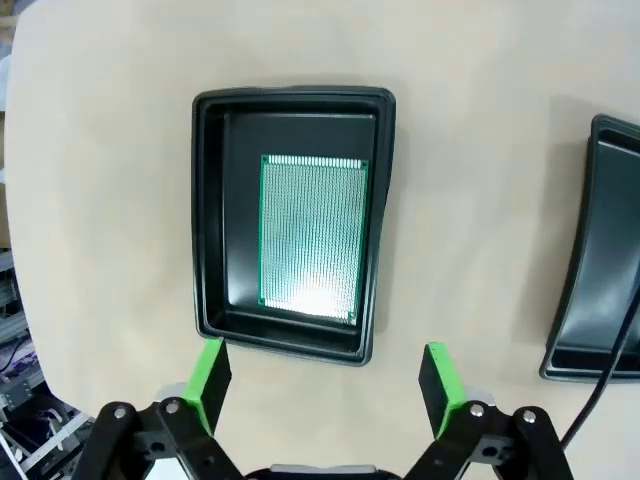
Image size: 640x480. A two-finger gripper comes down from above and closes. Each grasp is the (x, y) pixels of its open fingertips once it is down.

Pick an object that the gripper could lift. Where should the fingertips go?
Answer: [[186, 204], [243, 208]]

